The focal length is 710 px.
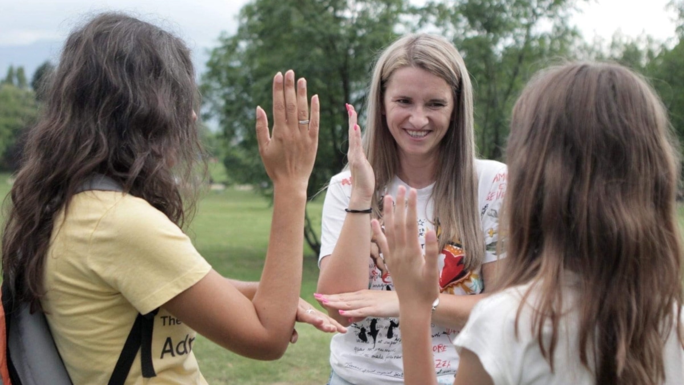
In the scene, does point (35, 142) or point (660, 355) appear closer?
point (660, 355)

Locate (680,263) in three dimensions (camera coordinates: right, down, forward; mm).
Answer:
(804, 169, 1682)

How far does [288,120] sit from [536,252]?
2.45ft

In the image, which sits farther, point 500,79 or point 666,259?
point 500,79

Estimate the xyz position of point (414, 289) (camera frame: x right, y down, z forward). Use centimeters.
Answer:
(18, 24, 174)

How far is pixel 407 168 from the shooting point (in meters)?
2.76

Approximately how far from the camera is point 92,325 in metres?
1.78

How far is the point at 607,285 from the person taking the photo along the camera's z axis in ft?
5.15

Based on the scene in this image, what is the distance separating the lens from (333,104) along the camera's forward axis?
1579cm

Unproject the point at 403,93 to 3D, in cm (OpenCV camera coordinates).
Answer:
(24, -38, 271)

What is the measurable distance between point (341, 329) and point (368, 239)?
0.46m

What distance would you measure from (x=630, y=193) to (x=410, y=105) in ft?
4.02

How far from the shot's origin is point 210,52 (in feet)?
55.5

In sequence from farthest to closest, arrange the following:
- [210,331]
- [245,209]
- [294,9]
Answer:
[245,209] → [294,9] → [210,331]

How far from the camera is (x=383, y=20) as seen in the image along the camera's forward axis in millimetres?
15117

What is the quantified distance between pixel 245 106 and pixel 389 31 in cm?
373

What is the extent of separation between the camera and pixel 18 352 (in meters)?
1.80

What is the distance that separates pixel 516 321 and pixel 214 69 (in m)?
15.6

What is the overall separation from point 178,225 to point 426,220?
921 mm

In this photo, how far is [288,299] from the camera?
1903 millimetres

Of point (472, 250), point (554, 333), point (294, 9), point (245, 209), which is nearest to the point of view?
point (554, 333)

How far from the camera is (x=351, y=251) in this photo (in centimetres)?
246

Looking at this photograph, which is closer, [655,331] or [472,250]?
[655,331]
